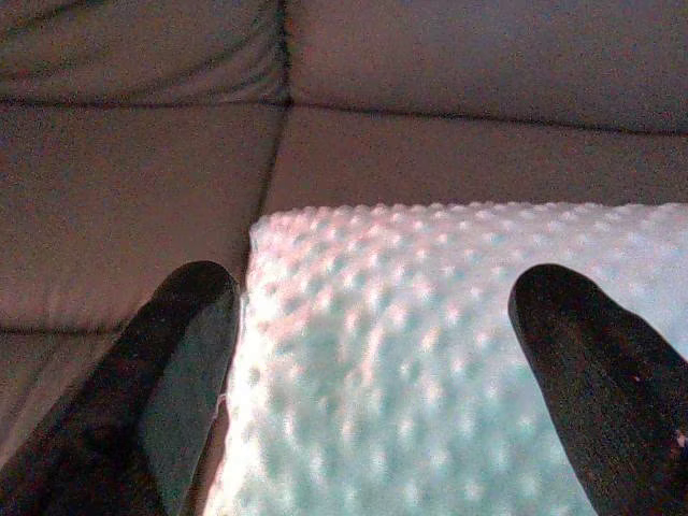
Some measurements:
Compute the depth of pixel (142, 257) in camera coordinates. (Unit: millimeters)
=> 380 mm.
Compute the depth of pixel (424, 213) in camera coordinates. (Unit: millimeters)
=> 227 mm.
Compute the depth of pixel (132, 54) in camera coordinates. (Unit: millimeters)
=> 458 mm.
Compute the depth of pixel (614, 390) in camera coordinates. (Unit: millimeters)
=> 67 mm.
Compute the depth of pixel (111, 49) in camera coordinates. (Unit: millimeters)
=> 454 mm.
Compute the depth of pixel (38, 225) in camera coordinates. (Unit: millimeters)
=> 389 mm.
